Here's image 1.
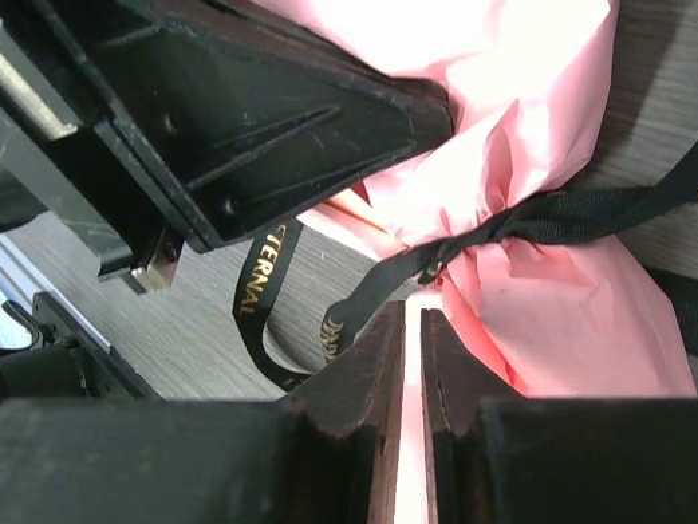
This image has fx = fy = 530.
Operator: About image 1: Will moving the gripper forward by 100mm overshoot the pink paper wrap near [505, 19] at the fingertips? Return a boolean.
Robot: True
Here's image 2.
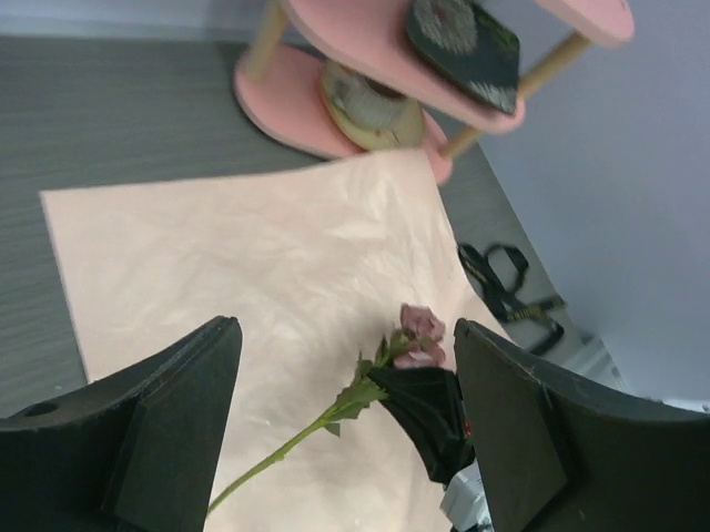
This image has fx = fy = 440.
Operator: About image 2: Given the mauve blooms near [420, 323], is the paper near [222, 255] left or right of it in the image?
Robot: left
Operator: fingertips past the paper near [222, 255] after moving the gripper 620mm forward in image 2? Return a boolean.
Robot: True
